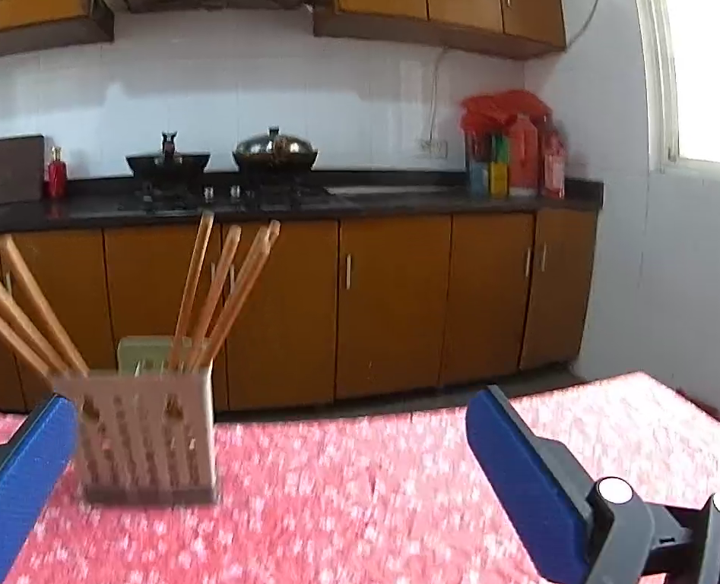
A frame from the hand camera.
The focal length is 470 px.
1. How much distance separates the camera from the stove seen at [227, 194], in feet? Round it. Don't use digits.
five feet
2. What is the distance between the spot at pixel [60, 5] and the stove seen at [227, 194], measured point to point, in feet? Round it. Don't use digits.
three feet
3. What depth does the camera see the spot at pixel [60, 5] at, in feet? Round it. Don't use digits.
four feet
4. Tell me the distance between the camera and the spot at pixel [576, 96]. Measure in feet. Round it. Don't use digits.
six feet
5. In this picture, how far from the camera is the spot at pixel [94, 408], in feet? Round it. Don't use digits.
one foot
6. is the spot at pixel [204, 498] behind the spot at pixel [555, 115] depth-wise
Return a boolean.
false
7. From the camera, how far is the spot at pixel [4, 398], in feet? Round it. Don't use digits.
four feet
8. distance camera the spot at pixel [515, 92]
Measure in feet. Round it. Don't use digits.
seven feet
